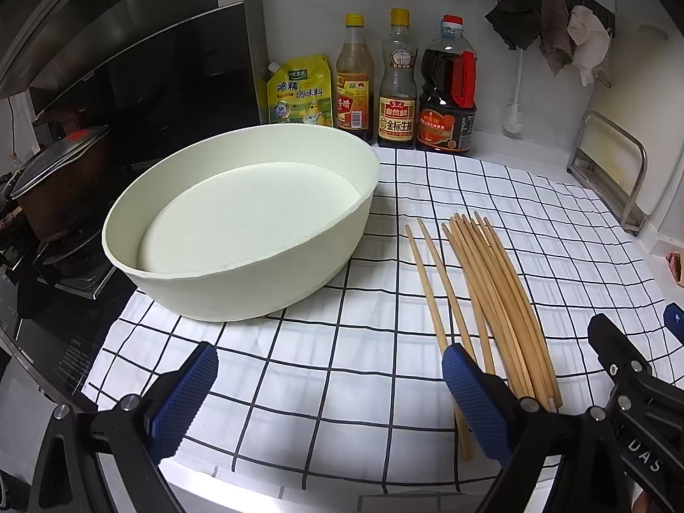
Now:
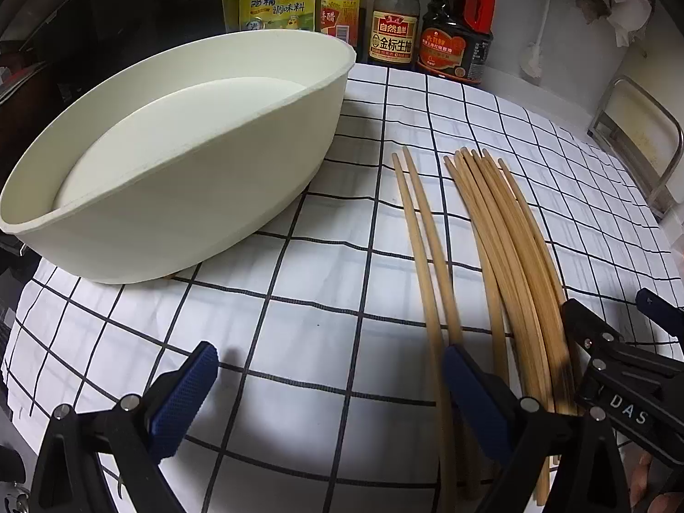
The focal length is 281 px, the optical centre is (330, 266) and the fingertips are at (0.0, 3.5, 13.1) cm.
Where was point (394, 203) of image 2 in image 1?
[410, 262]
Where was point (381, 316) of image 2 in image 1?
[408, 332]
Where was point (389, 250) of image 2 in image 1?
[409, 292]
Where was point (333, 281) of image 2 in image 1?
[377, 313]
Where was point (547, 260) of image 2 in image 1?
[519, 288]
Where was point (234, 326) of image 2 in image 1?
[317, 344]
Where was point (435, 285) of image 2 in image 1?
[440, 311]
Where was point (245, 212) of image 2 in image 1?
[318, 275]
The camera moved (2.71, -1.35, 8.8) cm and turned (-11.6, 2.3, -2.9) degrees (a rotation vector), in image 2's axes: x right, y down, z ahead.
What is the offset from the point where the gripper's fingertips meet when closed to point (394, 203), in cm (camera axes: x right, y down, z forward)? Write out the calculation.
In image 1: (410, 262)
Lens distortion: small
Corrected for the turn = (410, 262) rotated by (11.6, -2.3, 2.9) degrees = (401, 208)
Parallax in x = 401 - 394 = 7 px, too small to triangulate
Depth ~ 17.7 cm
Right of the camera ~ 4.2 cm
Down from the camera ~ -4.1 cm
Offset = (right, down, depth) - fingertips = (4.2, -4.1, 17.7) - (0.0, 3.5, 13.1) = (4.2, -7.6, 4.6) cm
Is that point where the fingertips would close? no
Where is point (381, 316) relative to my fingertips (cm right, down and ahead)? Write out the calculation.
In image 1: (408, 332)
Lens distortion: too large to triangulate
Depth ~ 13.4 cm
Right of the camera = (x - centre x) * depth / focal length = (381 - 330) * 13.4 / 281 = 2.4 cm
Down from the camera = (y - centre y) * depth / focal length = (316 - 266) * 13.4 / 281 = 2.4 cm
Offset = (right, down, depth) - fingertips = (2.4, 2.4, 13.4) - (0.0, 3.5, 13.1) = (2.4, -1.1, 0.3) cm
Is that point where the fingertips would close? maybe
